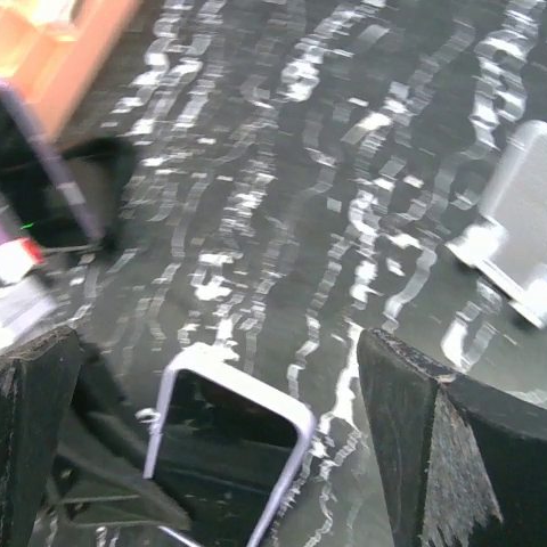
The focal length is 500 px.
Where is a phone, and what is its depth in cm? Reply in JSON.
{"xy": [229, 424], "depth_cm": 24.7}
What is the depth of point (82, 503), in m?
0.303
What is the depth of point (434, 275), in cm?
33.0
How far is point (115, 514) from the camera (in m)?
0.303
